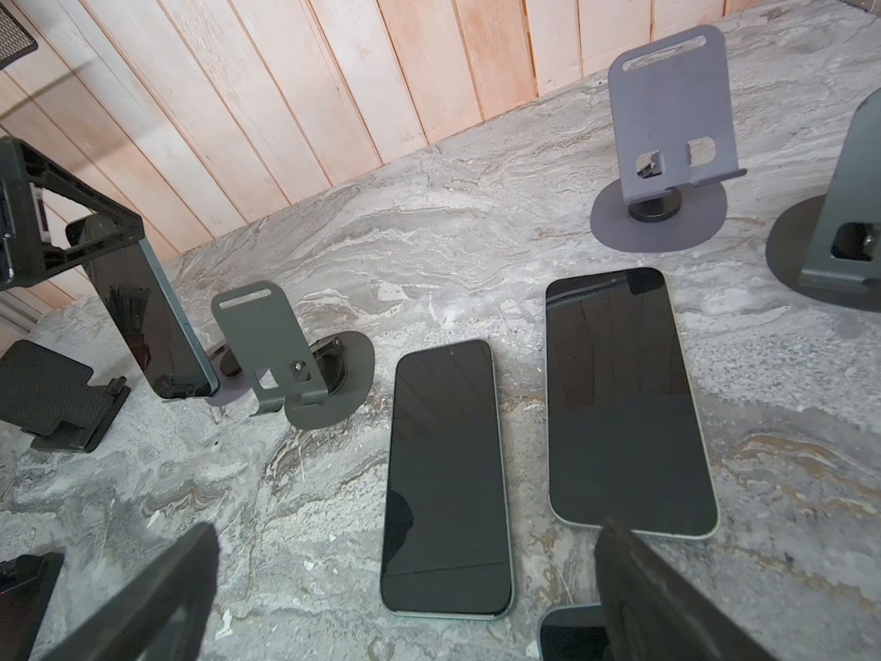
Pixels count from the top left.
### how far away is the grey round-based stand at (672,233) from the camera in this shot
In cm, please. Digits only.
26.9

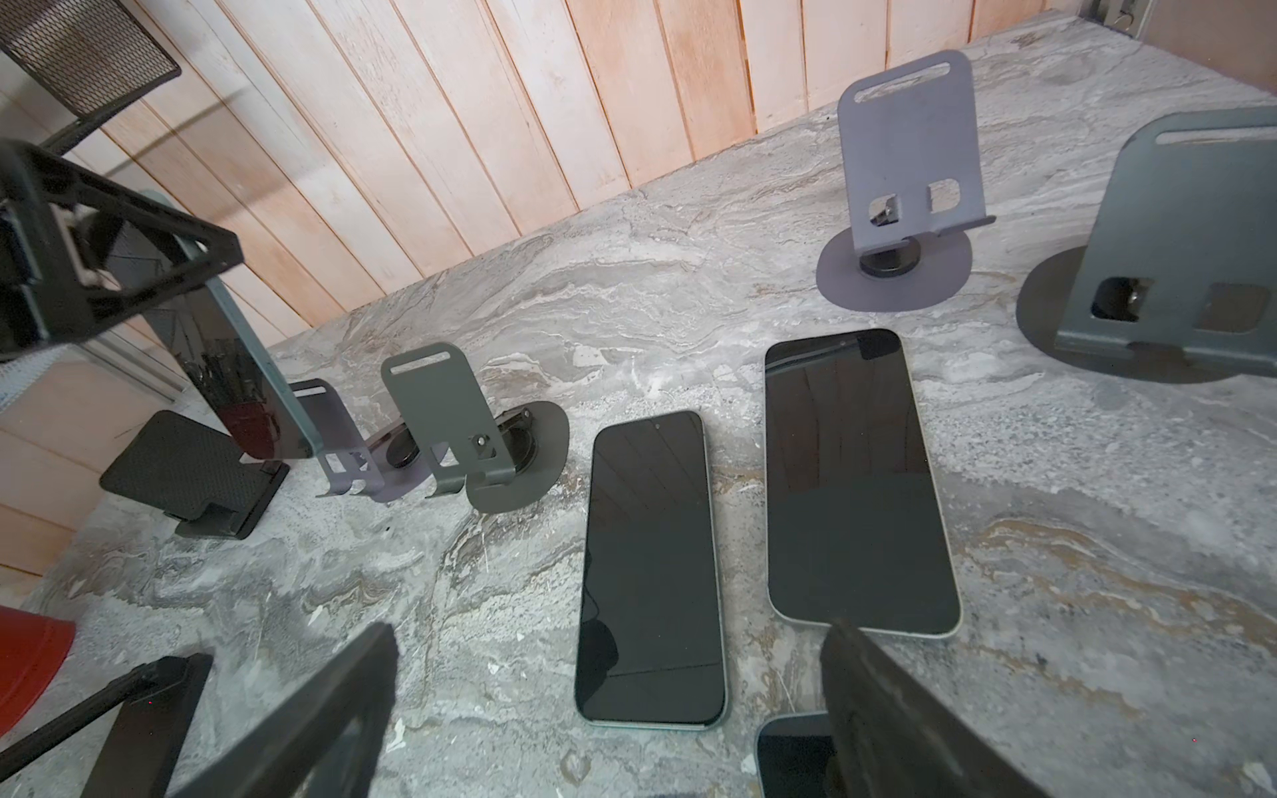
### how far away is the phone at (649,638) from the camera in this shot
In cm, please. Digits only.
20.7

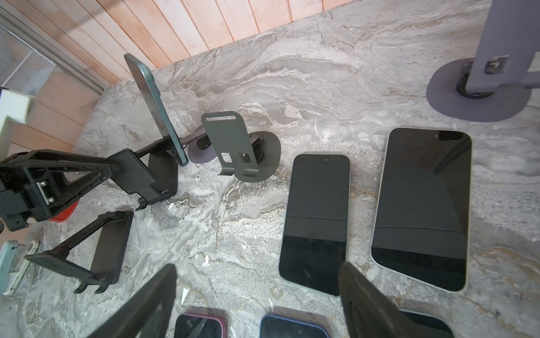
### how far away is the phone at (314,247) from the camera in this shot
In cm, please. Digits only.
21.1

